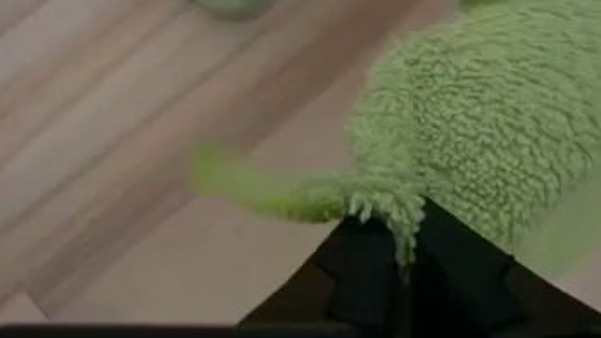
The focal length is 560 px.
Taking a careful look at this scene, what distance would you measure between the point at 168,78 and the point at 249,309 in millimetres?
138

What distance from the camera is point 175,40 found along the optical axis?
0.328 m

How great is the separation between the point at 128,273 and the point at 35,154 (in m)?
0.083

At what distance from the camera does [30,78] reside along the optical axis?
1.052ft

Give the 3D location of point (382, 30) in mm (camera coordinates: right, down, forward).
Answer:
(51, -86, 337)

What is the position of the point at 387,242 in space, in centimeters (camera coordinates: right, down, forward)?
(1.3, 1.1, 8.3)

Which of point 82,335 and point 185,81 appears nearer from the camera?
point 82,335

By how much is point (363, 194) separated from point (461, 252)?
2.5 cm

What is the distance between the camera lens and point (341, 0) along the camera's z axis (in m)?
0.337

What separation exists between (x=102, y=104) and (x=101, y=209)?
0.059 m

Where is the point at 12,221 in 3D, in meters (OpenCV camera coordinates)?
(-0.151, 0.027, 0.312)

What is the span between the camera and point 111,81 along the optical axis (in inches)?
12.72

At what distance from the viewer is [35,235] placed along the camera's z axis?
1.022 ft

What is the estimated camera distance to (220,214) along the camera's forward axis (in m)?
0.319

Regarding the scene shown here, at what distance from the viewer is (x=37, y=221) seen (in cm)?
31.2

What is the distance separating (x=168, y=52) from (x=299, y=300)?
285 millimetres

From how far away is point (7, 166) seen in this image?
1.032 feet

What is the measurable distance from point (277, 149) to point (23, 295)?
0.500 feet

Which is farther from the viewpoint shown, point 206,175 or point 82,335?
point 206,175

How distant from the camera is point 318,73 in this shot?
0.331 metres
